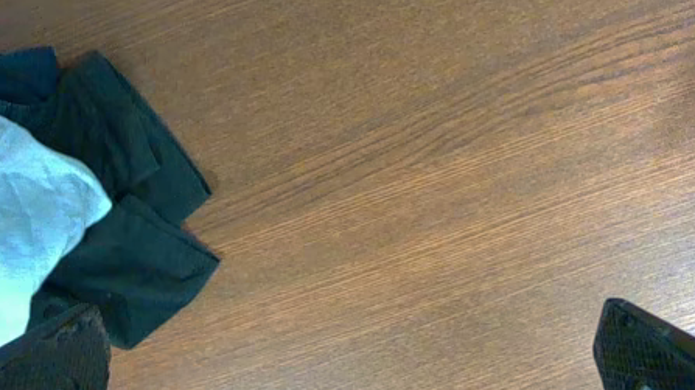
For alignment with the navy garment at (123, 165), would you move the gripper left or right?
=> I'd say left.
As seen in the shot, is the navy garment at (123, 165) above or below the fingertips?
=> In the shot, the navy garment at (123, 165) is above the fingertips.
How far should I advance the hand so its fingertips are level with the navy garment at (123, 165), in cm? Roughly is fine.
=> Still 28 cm.
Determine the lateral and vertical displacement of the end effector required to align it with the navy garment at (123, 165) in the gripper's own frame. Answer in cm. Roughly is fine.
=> You'd move 18 cm left and 11 cm down.
